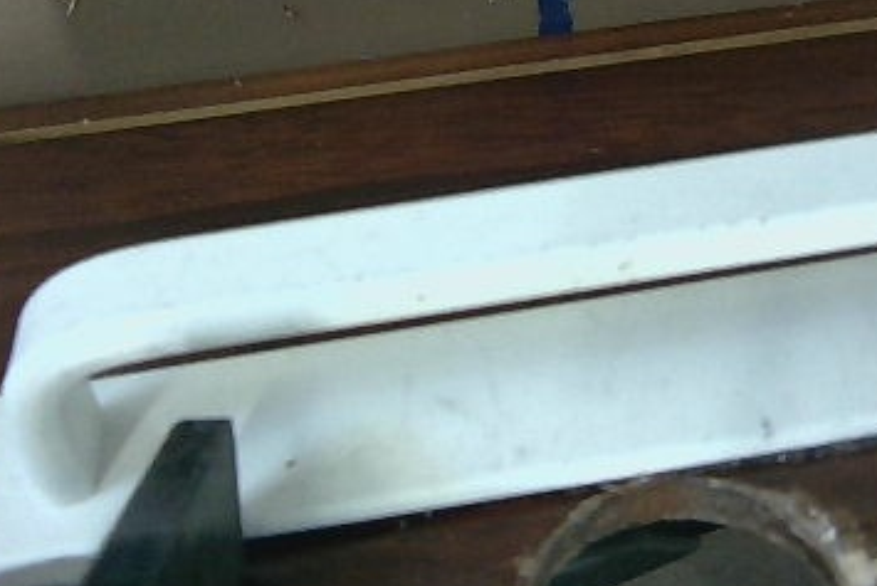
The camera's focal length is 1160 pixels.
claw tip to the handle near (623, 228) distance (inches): 1
